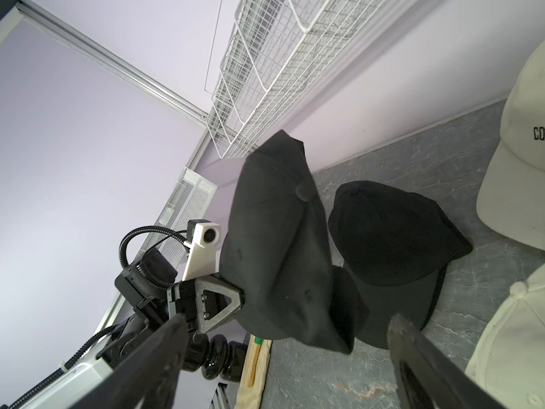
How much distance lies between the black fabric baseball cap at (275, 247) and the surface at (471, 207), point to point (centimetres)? about 30.8cm
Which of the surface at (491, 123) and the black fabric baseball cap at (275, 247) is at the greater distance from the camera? the surface at (491, 123)
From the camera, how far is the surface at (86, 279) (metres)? about 0.669m
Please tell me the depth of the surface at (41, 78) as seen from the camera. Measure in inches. about 26.5in
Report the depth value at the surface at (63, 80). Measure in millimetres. about 692mm
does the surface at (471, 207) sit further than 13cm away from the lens yes
